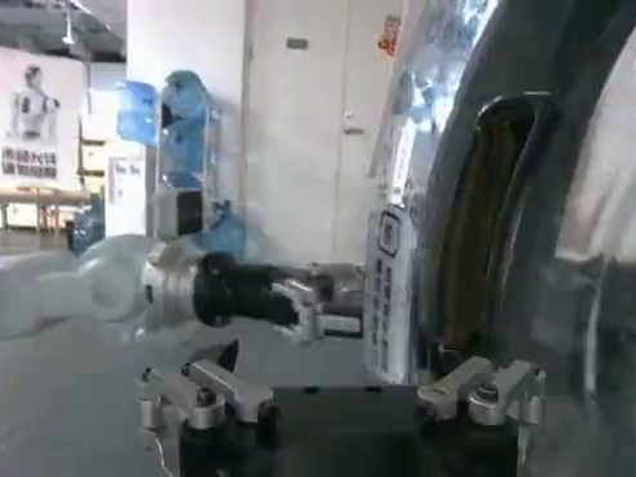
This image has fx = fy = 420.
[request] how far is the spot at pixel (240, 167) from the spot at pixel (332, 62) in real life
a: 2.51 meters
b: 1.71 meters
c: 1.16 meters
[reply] c
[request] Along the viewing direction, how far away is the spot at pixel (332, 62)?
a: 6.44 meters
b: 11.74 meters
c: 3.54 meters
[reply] c
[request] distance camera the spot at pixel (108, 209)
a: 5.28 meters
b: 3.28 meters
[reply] b
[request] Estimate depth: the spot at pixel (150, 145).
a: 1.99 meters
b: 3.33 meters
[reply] b
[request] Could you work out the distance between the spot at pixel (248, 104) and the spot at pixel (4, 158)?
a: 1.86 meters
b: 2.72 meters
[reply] a
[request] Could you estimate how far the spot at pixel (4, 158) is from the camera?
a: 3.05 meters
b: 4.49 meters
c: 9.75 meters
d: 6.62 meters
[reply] a
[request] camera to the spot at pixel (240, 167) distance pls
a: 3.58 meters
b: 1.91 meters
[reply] a
